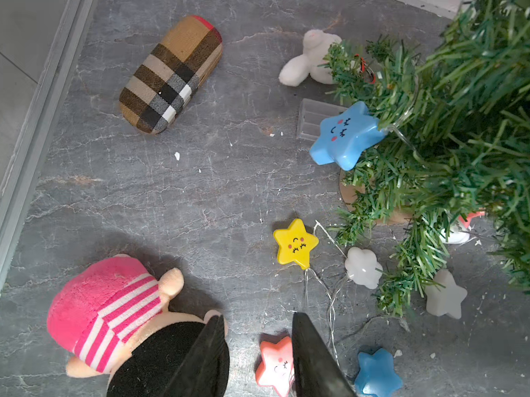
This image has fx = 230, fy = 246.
Which gripper side, left or right, should face the light-blue star for a sideways push, as the camera sees it?
a: right b: left
a
Would a small leftward shift of the gripper, as seen by the wrist camera, take it toward or away from the light-blue star?
a: away from b: toward
a
Moving at the same steady speed straight from the camera, which could the gripper reach first, the white plush rabbit or the light-blue star?
a: the white plush rabbit b: the light-blue star
b
